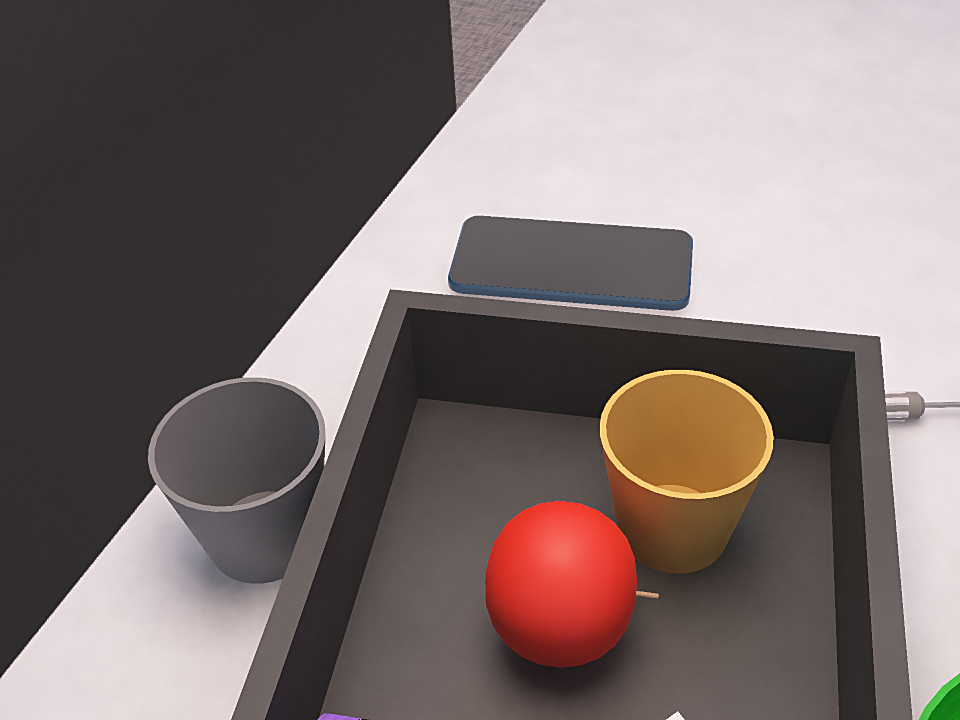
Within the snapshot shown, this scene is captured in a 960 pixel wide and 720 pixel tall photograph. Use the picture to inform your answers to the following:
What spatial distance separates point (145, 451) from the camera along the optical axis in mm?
1070

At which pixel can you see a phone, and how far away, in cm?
[573,262], 73.0 cm

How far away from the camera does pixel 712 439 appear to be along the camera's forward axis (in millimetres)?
572

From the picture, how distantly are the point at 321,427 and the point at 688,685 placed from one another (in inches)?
8.34

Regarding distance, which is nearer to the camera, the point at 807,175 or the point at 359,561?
the point at 359,561

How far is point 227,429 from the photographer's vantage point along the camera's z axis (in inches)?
22.94

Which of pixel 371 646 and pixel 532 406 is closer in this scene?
pixel 371 646

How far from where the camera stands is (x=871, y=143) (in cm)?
82.4

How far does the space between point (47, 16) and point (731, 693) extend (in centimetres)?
65.7

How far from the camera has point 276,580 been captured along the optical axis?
0.575 m

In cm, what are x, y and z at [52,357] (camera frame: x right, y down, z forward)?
(-34.8, -0.2, 91.3)

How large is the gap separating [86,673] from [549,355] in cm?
28.4

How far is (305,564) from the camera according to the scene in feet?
1.612

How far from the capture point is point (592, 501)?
0.599m

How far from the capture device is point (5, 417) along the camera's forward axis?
880 mm

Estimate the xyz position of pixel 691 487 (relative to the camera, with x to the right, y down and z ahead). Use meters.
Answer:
(0.113, 0.068, 0.597)

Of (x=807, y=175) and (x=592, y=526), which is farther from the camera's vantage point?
(x=807, y=175)

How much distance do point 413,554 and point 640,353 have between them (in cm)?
16.0
